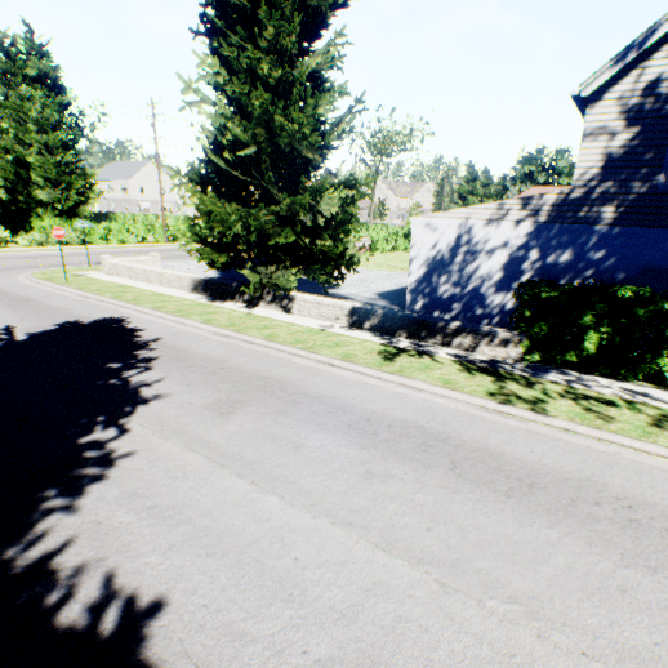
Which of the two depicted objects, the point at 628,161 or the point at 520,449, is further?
the point at 628,161

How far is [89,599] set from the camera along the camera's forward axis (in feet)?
12.7

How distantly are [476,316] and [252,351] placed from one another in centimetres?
793

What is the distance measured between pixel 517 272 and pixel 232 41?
443 inches

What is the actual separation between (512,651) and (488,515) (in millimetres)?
1738

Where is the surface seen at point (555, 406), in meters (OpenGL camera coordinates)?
(4.34, -1.43, -7.76)

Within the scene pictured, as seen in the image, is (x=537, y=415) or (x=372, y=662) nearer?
(x=372, y=662)

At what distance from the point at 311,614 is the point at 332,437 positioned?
316cm

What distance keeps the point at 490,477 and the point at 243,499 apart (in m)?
3.43

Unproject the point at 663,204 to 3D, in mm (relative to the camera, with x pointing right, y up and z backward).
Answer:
(8767, 3430, -10607)

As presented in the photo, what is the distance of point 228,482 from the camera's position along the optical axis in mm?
5554

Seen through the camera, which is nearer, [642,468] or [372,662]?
[372,662]

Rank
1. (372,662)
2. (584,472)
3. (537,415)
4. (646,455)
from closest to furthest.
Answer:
(372,662)
(584,472)
(646,455)
(537,415)

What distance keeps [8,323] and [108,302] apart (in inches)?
135

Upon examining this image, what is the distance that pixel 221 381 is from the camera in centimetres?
895

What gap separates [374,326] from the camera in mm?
12641

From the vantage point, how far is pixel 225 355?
416 inches

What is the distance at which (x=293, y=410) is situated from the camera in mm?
7648

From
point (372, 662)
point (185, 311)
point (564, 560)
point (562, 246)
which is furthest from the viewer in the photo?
point (185, 311)

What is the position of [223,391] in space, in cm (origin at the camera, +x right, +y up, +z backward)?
(-220, -117, -843)

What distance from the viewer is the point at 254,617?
367 centimetres

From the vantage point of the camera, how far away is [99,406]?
7.67 meters

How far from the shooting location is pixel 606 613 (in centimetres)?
365
